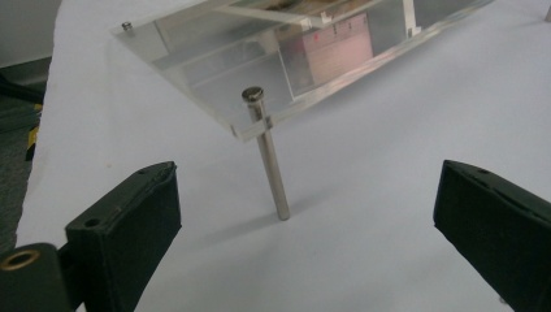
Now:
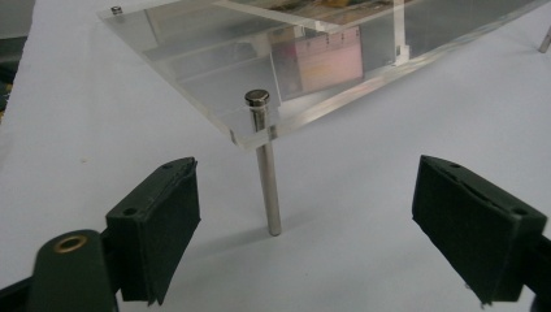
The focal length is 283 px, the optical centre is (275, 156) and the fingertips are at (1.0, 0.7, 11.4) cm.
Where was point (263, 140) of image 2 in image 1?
[260, 130]
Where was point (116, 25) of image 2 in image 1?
[127, 39]
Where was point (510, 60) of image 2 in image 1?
[513, 34]
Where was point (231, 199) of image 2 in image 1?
[241, 190]
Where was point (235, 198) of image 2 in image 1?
[244, 188]
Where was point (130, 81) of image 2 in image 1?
[144, 90]
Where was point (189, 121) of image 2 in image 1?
[200, 123]
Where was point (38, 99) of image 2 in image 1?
[65, 114]
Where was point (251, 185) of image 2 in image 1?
[258, 175]
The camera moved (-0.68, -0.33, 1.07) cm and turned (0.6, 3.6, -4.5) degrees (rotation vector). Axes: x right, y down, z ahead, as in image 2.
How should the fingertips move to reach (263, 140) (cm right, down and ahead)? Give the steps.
Same point in image 1: (260, 130)
Lens distortion: small
Corrected for the turn = (260, 130) rotated by (-0.6, -3.6, 4.5) degrees = (244, 131)
Parallax in x = 244 - 263 = -19 px
Pixels from centre = 244 - 275 = -31 px
Depth = (focal length * move right - pixels from centre * move ahead) / parallax = (283 * (-0.68) - (-31) * 1.07) / (-19) = (-192.44 - (-33.17)) / (-19) = -159.27 / (-19) = 8.4 cm
Right of the camera = (x - centre x) * depth / focal length = (263 - 275) * 8.4 / 283 = -0.4 cm
Down from the camera = (y - centre y) * depth / focal length = (140 - 156) * 8.4 / 283 = -0.5 cm
From the fingertips = (right, down, depth) - fingertips = (-0.4, -0.5, 8.4) - (1.0, 0.7, 11.4) = (-1.4, -1.2, -3.0) cm
Would the fingertips close on that exact spot? no
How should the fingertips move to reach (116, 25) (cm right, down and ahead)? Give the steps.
Same point in image 1: (127, 39)
Lens distortion: small
Corrected for the turn = (127, 39) rotated by (-0.6, -3.6, 4.5) degrees = (114, 26)
Parallax in x = 114 - 116 = -2 px, too small to triangulate
Depth by eye: about 23.2 cm
Right of the camera: about -13.2 cm
Down from the camera: about -10.9 cm
From the fingertips = (right, down, depth) - fingertips = (-13.2, -10.9, 23.2) - (1.0, 0.7, 11.4) = (-14.2, -11.6, 11.8) cm
Would the fingertips close on that exact spot? no
